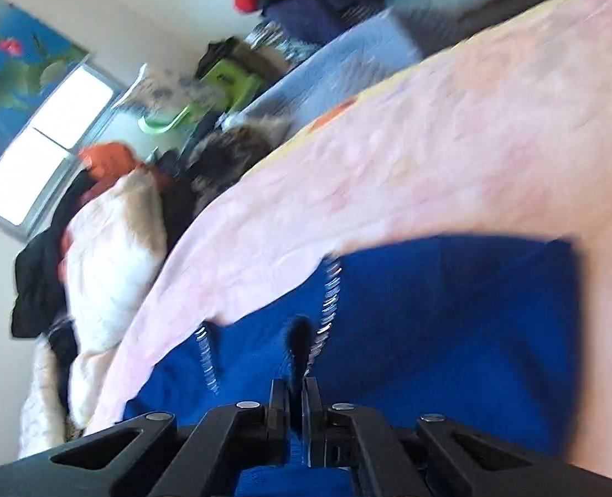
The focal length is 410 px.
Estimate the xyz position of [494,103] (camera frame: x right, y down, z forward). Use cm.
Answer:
(14.6, -11.5, 28.3)

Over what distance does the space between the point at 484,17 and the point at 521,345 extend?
1478 millimetres

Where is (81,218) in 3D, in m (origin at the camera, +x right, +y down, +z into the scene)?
(-0.480, -0.075, 0.795)

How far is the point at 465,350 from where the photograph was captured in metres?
0.191

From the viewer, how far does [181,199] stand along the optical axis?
0.731 meters

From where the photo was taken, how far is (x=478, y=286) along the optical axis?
20.3 cm

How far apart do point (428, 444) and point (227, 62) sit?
7.950 ft

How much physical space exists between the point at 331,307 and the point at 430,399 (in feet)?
0.365

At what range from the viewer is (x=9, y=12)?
5.714 feet

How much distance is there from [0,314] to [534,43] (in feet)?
7.280

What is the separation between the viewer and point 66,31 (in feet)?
6.572

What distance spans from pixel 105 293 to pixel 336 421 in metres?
0.667

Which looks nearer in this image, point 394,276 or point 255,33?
point 394,276

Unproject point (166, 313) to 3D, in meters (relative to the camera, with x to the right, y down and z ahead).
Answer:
(-0.189, 0.085, 0.530)

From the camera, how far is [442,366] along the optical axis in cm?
19.6

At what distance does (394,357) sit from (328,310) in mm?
75

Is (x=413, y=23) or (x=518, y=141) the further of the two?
(x=413, y=23)

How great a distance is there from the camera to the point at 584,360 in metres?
0.148

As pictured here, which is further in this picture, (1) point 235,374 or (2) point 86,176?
(2) point 86,176

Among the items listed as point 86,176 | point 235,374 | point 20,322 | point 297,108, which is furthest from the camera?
point 20,322

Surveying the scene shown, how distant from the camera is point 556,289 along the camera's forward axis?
0.548ft

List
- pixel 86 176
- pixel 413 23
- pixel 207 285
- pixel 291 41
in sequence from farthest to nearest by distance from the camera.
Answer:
1. pixel 291 41
2. pixel 86 176
3. pixel 413 23
4. pixel 207 285

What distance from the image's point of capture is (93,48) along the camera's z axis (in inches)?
83.36
